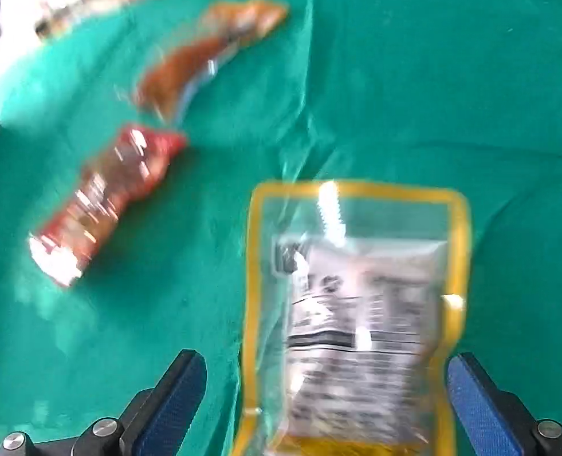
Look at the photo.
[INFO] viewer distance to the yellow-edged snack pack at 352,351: 12.1 centimetres
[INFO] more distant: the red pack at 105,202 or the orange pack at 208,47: The orange pack
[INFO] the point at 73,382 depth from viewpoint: 15.0 centimetres
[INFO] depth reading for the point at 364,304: 12.9 centimetres
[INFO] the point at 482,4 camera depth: 26.3 centimetres
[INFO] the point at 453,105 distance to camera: 19.0 centimetres
